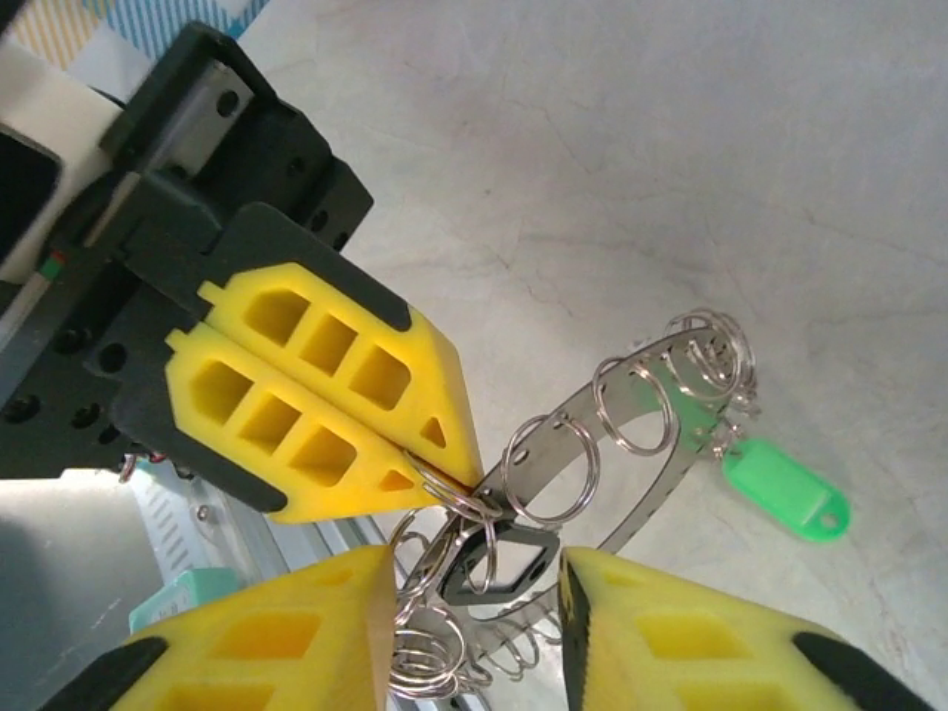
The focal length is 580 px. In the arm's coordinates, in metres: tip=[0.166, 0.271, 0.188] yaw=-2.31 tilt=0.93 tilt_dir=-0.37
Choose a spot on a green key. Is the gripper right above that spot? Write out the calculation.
Green key: pixel (788, 489)
Spot straight below the gripper: (664, 586)
Gap right in the picture ≈ 0.052 m
Gap up in the picture ≈ 0.031 m
Picture right, in the arm's axes = (cos(yaw), sin(yaw)) = (cos(-2.31), sin(-2.31)) = (-0.674, -0.739)
Picture up, in the arm's axes = (-sin(yaw), cos(yaw)) = (0.739, -0.674)
Move = gap right * picture right + gap up * picture up = 0.052 * (-0.674, -0.739) + 0.031 * (0.739, -0.674) = (-0.012, -0.059) m
Goal = tip + move = (0.166, 0.271) + (-0.012, -0.059) = (0.154, 0.212) m
Length of the move = sqrt((-0.012)^2 + (-0.059)^2) = 0.060 m
Lined up (within 0.02 m)? 0.060 >= 0.02, so no
